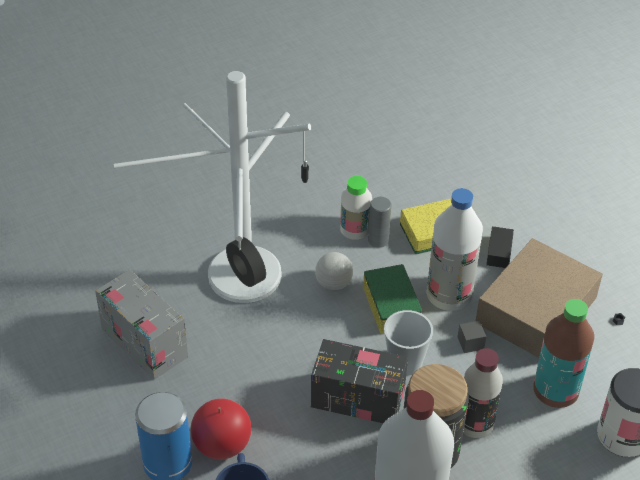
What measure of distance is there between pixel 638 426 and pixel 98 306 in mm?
769

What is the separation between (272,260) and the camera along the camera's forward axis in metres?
1.945

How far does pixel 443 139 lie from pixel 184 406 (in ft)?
2.500

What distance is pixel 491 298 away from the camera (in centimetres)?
184.1

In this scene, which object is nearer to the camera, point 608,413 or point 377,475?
point 377,475

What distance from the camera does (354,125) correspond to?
218.1cm

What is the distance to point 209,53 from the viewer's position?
7.581 feet

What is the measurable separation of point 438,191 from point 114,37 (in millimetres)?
698

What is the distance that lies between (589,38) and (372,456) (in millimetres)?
1018

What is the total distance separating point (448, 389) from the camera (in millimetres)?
1615

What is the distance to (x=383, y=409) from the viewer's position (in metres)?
1.732

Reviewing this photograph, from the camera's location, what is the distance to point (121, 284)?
1.809 m

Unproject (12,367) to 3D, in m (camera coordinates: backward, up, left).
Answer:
(-1.815, -0.183, 0.441)

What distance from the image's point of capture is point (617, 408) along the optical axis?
1663mm

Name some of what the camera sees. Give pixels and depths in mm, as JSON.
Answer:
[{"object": "box", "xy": [142, 324], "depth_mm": 1759}]

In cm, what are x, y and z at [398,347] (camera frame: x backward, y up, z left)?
(-175.7, -14.9, -10.9)

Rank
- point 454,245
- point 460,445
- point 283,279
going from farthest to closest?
point 283,279, point 454,245, point 460,445

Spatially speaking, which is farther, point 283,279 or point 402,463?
point 283,279
